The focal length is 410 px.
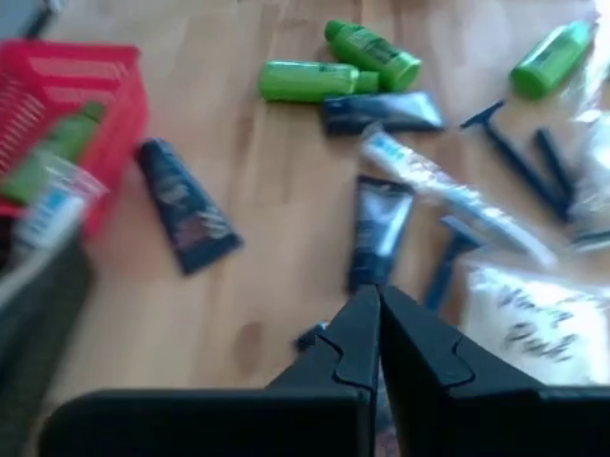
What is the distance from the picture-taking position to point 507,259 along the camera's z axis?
10.67 inches

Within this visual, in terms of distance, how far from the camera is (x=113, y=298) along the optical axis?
286mm

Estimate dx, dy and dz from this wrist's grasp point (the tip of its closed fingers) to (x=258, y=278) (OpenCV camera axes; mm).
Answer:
(-52, 16, 175)

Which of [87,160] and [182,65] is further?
[182,65]

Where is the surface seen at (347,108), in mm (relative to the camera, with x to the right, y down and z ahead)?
(34, -95, 324)

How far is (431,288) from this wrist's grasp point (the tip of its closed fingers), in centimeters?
17.2

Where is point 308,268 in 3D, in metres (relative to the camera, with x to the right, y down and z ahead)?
(0.003, 0.027, 0.283)

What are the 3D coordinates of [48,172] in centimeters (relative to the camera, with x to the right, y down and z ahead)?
(-13.9, -3.1, 23.6)

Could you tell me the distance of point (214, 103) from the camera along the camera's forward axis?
1.207 feet

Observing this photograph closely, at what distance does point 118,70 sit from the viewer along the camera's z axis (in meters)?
0.335

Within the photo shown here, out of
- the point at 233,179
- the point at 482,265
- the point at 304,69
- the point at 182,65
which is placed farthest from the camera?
the point at 182,65

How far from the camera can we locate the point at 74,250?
0.823 feet

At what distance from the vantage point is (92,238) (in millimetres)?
304

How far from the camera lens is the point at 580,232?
0.276 m

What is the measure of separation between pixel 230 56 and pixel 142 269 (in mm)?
223

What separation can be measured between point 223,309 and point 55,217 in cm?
10.8

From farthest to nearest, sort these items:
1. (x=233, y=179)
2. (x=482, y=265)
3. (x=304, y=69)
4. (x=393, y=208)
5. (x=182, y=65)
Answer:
1. (x=182, y=65)
2. (x=304, y=69)
3. (x=233, y=179)
4. (x=393, y=208)
5. (x=482, y=265)

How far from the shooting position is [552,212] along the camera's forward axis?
0.949 ft

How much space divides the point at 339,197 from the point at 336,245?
4.1 cm

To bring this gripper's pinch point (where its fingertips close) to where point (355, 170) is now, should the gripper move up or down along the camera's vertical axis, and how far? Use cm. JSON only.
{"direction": "up", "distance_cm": 6.4}

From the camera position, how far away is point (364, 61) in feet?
1.168

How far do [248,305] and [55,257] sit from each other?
0.112 m

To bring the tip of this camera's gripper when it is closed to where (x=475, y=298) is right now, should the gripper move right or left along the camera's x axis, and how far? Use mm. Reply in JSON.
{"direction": "right", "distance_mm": 87}

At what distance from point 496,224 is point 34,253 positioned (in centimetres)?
28.7

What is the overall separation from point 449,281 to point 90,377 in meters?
0.234

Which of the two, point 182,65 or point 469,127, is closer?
point 469,127

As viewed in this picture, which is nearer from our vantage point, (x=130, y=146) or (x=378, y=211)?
(x=378, y=211)
